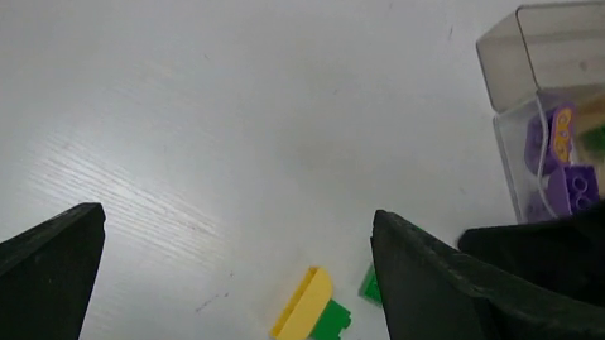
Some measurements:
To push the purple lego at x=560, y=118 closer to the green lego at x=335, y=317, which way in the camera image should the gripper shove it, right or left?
Left

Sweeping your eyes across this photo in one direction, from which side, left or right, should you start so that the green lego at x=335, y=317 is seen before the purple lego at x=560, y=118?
Left

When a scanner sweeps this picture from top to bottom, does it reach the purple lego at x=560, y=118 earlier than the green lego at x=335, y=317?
Yes

